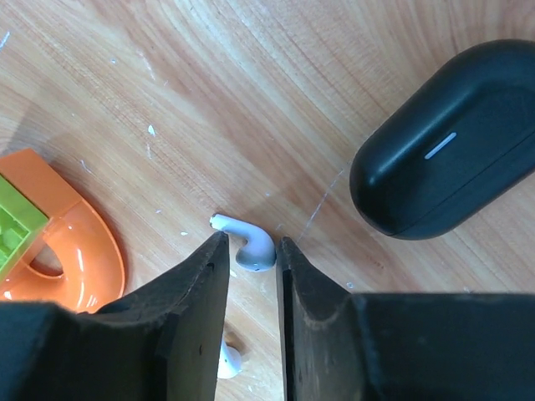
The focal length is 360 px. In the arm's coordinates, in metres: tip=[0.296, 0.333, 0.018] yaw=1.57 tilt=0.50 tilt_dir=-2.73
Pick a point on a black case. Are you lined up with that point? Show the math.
Black case: at (494, 109)
Spot straight below the gripper: (252, 240)
Error right in the image ≈ 0.072 m
Error up in the image ≈ 0.060 m
Image right, in the arm's axes = (cos(yaw), sin(yaw)) = (cos(1.57), sin(1.57)) = (0.001, 1.000)
Image up, in the arm's axes = (-sin(yaw), cos(yaw)) = (-1.000, 0.001)
Move = error right · image right + error up · image up = 0.072 · (0.001, 1.000) + 0.060 · (-1.000, 0.001) = (-0.060, 0.072) m
New position = tip + move = (0.296, 0.333) + (-0.060, 0.072) = (0.236, 0.405) m
Distance to move = √((-0.060)² + 0.072²) = 0.094 m
Lined up (within 0.02 m)? 0.094 ≥ 0.02, so no
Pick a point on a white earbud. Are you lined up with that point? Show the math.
White earbud: at (255, 258)
Spot straight below the gripper: (252, 240)
Error right in the image ≈ 0.002 m
Error up in the image ≈ -0.008 m
Image right, in the arm's axes = (cos(yaw), sin(yaw)) = (cos(1.57), sin(1.57)) = (0.001, 1.000)
Image up, in the arm's axes = (-sin(yaw), cos(yaw)) = (-1.000, 0.001)
Move = error right · image right + error up · image up = 0.002 · (0.001, 1.000) + (-0.008) · (-1.000, 0.001) = (0.008, 0.002) m
New position = tip + move = (0.296, 0.333) + (0.008, 0.002) = (0.304, 0.335) m
Distance to move = √(0.008² + 0.002²) = 0.008 m
Lined up (within 0.02 m)? 0.008 < 0.02, so yes
